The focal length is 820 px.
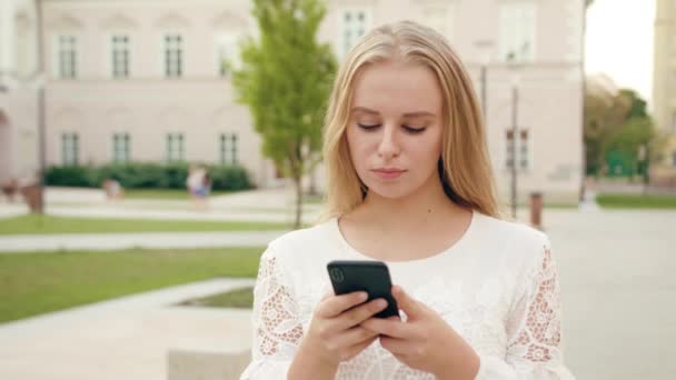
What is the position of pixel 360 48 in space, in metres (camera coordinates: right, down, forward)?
(0.06, -0.37, 2.14)

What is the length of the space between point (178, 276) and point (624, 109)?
1981 inches

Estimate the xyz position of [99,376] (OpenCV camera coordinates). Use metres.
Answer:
(-2.06, 1.61, 7.12)

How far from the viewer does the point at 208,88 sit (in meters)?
39.8

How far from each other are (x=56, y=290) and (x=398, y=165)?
10.7 metres

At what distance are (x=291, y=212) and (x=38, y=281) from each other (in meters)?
15.2

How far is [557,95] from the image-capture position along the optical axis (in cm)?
3519

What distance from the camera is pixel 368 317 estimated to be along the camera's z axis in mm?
1782

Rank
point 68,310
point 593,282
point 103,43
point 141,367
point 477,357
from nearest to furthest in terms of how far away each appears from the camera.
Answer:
point 477,357
point 141,367
point 68,310
point 593,282
point 103,43

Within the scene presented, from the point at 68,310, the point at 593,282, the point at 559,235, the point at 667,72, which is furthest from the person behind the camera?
the point at 667,72

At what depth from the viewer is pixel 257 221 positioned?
2345 cm

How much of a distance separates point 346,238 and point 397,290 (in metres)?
0.54

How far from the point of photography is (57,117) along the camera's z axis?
1645 inches

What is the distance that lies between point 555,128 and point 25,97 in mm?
25307

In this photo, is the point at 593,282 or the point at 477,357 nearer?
the point at 477,357

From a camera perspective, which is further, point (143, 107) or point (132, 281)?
point (143, 107)

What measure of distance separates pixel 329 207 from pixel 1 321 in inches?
329

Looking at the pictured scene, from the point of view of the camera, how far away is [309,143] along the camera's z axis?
19.4m

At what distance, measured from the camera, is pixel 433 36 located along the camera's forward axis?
2.15 metres

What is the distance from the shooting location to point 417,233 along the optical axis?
221 cm

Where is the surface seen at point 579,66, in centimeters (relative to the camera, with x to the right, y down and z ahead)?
(1022, -524, 3478)

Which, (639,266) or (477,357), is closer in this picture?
(477,357)

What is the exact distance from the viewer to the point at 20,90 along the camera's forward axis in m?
39.9
